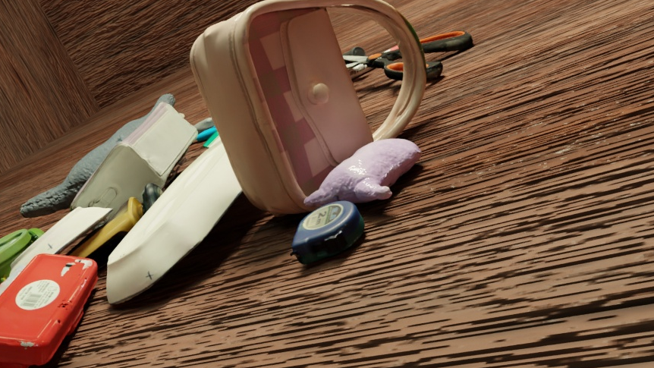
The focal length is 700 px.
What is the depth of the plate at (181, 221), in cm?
73.0
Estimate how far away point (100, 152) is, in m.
1.178
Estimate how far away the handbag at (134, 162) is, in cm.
102.9
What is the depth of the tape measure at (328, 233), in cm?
54.2
